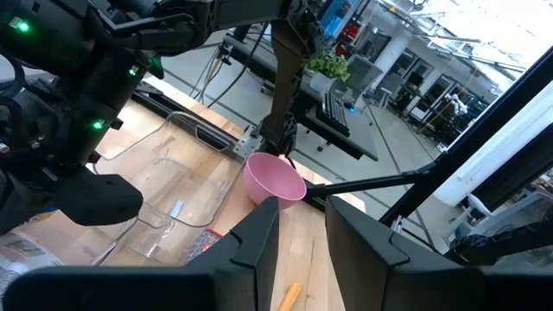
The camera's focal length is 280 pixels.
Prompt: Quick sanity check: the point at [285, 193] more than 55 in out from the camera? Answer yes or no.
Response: no

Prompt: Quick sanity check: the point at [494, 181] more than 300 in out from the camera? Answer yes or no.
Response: no

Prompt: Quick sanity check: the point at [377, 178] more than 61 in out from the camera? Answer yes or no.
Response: no

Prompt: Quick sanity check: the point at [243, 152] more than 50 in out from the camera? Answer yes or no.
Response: no

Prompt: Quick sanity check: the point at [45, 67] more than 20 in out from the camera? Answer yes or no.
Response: no

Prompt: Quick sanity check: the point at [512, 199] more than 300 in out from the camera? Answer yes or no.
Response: no

